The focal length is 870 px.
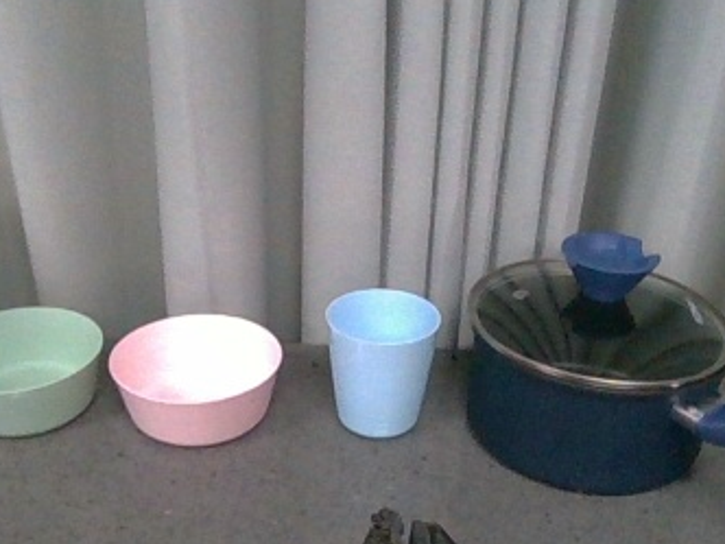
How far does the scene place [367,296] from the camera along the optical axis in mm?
608

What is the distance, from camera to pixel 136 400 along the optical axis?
1.788ft

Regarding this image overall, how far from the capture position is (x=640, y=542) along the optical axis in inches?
19.74

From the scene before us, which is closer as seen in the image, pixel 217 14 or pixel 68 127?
pixel 217 14

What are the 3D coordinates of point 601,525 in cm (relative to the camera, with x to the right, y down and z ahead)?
(14.2, 15.1, 51.3)

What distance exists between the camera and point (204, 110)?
0.601 m

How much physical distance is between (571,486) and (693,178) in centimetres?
24.6

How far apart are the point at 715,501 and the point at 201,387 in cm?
35.1

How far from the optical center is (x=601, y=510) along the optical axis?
52.6 cm

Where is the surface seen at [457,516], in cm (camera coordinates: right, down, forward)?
(5.7, 14.7, 51.6)

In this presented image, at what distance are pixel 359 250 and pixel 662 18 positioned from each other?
0.260 meters

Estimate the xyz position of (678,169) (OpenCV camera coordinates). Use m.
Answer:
(0.224, -0.072, 0.641)

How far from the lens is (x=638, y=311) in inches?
22.64

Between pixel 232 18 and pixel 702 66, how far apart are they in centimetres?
31.5

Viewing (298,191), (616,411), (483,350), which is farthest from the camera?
(298,191)

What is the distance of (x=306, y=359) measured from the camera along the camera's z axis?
0.671 meters

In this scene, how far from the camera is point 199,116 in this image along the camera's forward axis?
60.2 cm

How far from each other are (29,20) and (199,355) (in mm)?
255

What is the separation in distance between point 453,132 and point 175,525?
0.320 metres

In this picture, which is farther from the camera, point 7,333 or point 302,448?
point 7,333

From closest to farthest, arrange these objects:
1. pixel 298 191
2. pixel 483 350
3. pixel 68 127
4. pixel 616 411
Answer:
pixel 616 411, pixel 483 350, pixel 68 127, pixel 298 191

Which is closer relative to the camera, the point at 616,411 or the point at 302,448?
the point at 616,411

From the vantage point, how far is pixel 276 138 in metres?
0.652
